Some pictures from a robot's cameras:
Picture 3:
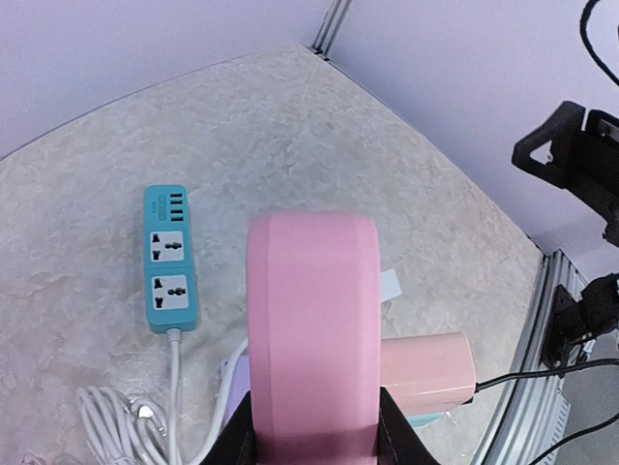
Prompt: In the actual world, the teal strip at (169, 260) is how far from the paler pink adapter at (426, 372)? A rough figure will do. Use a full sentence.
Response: The vector from the teal strip at (169, 260) to the paler pink adapter at (426, 372) has a length of 28 cm.

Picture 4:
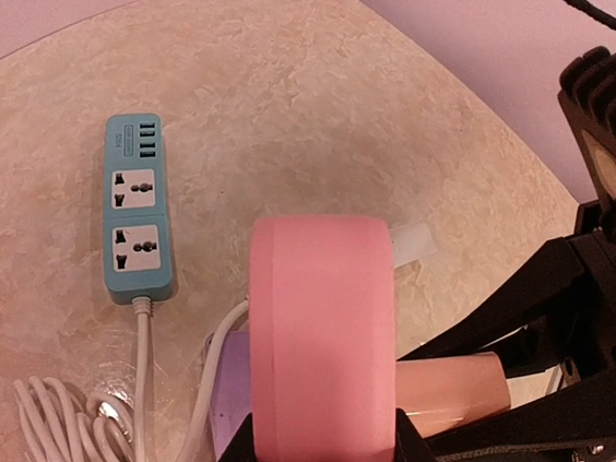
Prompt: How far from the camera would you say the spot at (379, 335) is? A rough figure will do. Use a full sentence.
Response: From where the picture was taken, the spot at (379, 335) is about 7 cm away.

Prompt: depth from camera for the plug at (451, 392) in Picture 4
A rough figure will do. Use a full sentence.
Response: From the look of it, the plug at (451, 392) in Picture 4 is 10 cm from the camera.

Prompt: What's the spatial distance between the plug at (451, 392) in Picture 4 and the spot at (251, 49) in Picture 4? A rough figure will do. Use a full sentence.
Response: Between the plug at (451, 392) in Picture 4 and the spot at (251, 49) in Picture 4, the distance is 44 cm.

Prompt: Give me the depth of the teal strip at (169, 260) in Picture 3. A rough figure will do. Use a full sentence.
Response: The distance from the camera to the teal strip at (169, 260) in Picture 3 is 32 cm.

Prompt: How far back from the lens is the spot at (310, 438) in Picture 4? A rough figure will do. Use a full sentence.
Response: In camera coordinates, the spot at (310, 438) in Picture 4 has a depth of 7 cm.

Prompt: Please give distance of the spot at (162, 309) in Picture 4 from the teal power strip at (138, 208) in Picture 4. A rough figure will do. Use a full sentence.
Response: A string stretched from the spot at (162, 309) in Picture 4 to the teal power strip at (138, 208) in Picture 4 would measure 8 cm.

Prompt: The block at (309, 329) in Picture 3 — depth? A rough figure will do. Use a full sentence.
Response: The distance between the camera and the block at (309, 329) in Picture 3 comes out to 7 cm.

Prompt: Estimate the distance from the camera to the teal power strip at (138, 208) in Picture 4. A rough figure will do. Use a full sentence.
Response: Along the camera's viewing axis, the teal power strip at (138, 208) in Picture 4 is 27 cm out.

